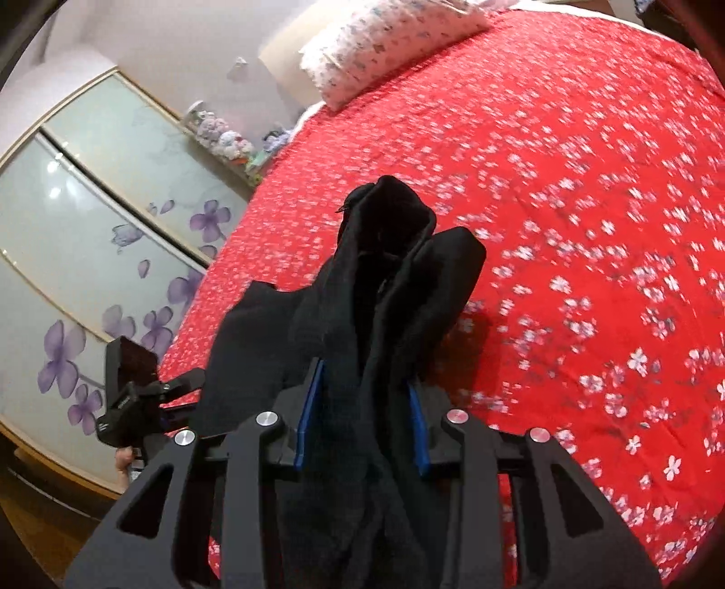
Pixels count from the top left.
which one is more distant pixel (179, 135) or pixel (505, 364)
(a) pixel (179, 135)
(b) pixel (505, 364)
(a) pixel (179, 135)
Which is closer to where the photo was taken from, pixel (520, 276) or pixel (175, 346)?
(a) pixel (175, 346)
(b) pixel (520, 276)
(b) pixel (520, 276)
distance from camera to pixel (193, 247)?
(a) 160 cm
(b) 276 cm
(a) 160 cm
